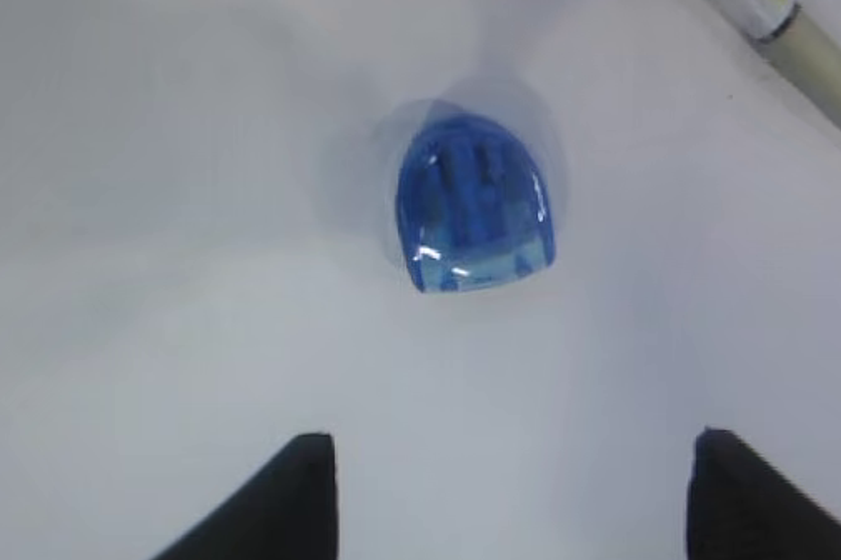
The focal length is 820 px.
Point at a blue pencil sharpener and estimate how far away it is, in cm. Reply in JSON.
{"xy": [473, 202], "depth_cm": 18.6}
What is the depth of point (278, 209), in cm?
20.2
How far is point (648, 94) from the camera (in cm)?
19.9
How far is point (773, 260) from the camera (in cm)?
21.7
